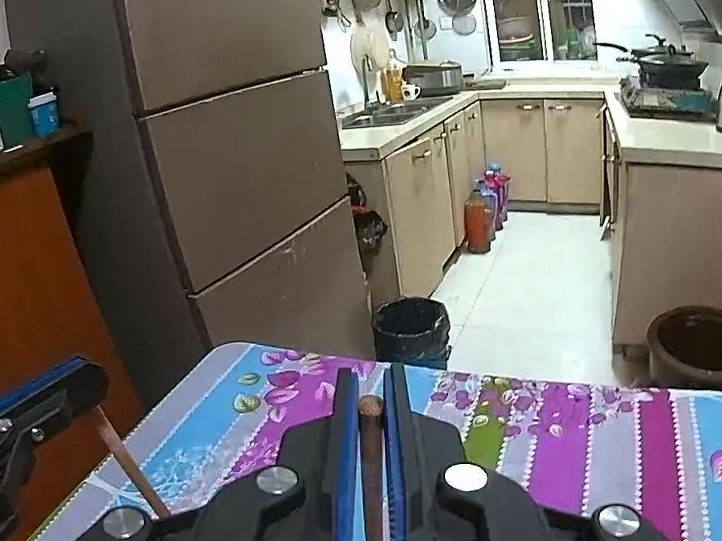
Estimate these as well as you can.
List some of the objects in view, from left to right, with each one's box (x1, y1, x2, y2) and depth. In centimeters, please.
- black trash can: [373, 297, 451, 369], 175.8 cm
- black wok: [595, 34, 707, 89], 160.6 cm

